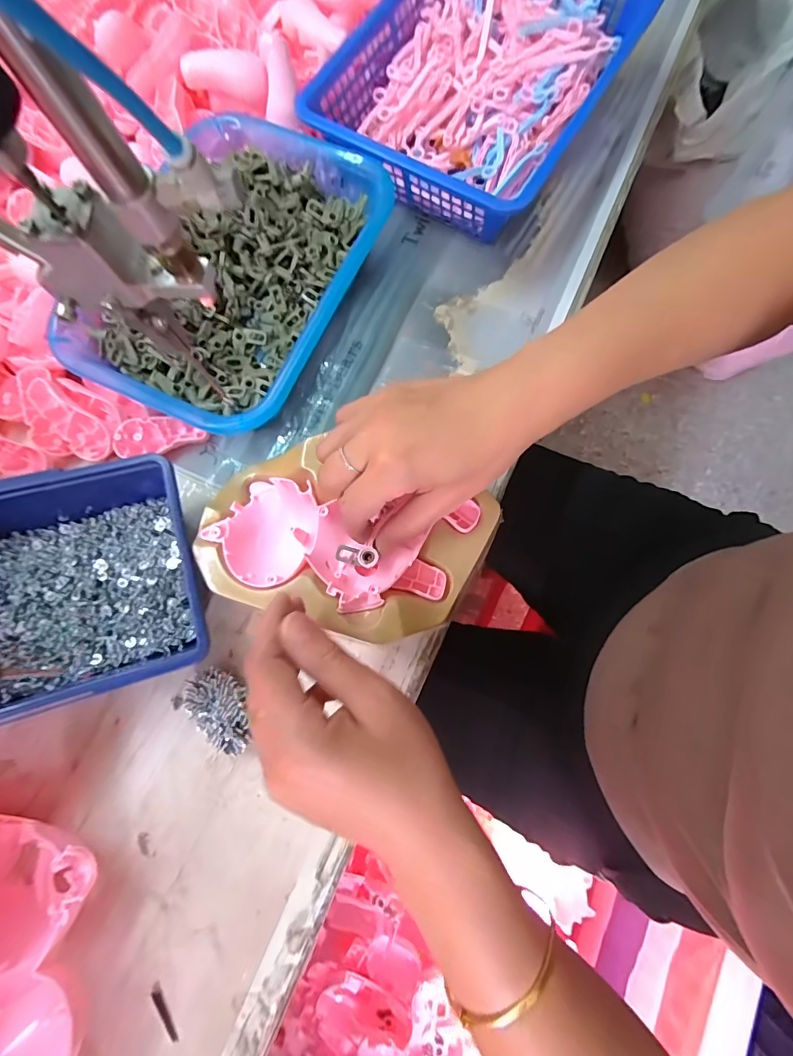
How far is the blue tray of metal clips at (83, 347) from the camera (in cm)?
34.8
